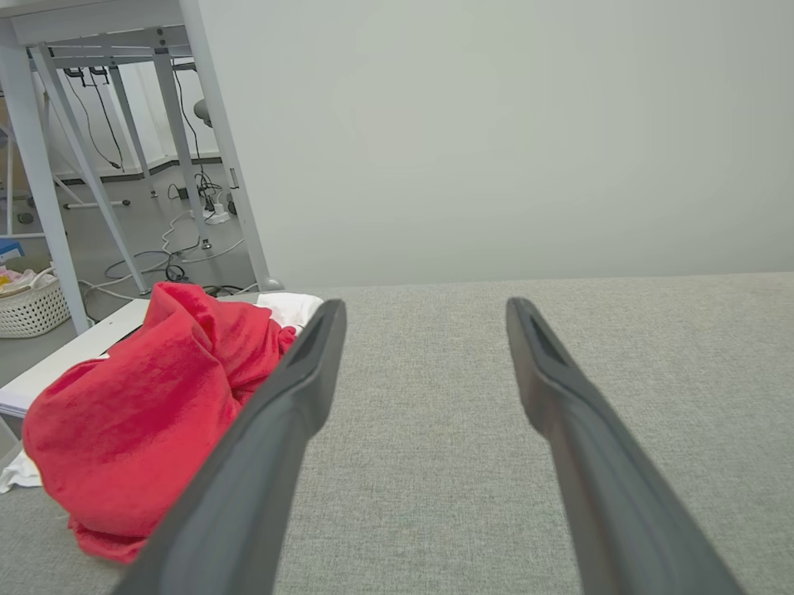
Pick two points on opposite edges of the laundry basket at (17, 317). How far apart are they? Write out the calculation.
True size ≈ 12.8 cm
Endpoints: (8, 295), (27, 337)
Apparent size = √((27 - 8)² + (337 - 295)²) = 46 px
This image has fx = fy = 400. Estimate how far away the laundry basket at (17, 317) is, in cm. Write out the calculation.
Depth = focal length · true size / apparent size = 400 · 12.8 / 46 = 111.3 cm
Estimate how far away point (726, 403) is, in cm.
28.1
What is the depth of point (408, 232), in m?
0.711
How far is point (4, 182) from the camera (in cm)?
219.0
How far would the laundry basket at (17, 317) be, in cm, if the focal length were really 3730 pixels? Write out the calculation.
Depth = focal length · true size / apparent size = 3730 · 12.8 / 46 = 1037.9 cm
